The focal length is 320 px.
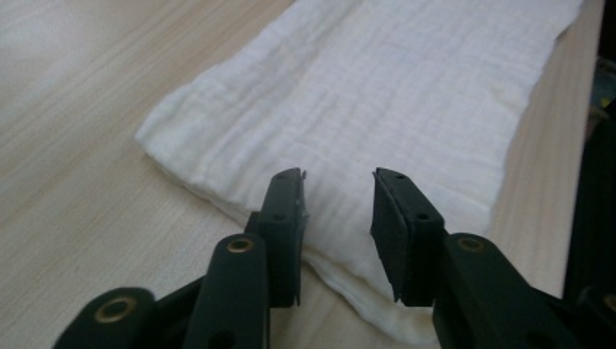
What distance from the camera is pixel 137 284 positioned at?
0.353 feet

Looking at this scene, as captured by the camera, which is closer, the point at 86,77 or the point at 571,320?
the point at 571,320

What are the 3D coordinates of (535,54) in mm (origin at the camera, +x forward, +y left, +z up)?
(202, -147, 78)

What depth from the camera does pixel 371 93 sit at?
16.1 centimetres

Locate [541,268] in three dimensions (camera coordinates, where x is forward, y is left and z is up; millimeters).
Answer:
(137, -102, -41)

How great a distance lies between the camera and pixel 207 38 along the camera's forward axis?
0.533 ft

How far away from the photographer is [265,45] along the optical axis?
0.510 ft

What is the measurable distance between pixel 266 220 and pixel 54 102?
12.1 cm

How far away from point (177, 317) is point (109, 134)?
0.323 ft

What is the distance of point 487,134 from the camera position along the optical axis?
16.6cm

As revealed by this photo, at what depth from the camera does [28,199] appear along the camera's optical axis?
0.372ft

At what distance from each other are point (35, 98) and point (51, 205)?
0.05 m

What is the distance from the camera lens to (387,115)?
0.16 m

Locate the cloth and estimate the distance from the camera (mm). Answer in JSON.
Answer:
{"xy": [378, 95], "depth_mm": 162}

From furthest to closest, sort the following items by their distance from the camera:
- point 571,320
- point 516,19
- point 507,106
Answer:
1. point 516,19
2. point 507,106
3. point 571,320

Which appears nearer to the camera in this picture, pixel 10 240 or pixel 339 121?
pixel 10 240

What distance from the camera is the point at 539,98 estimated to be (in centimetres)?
18.6

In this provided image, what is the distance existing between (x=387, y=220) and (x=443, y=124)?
0.10m
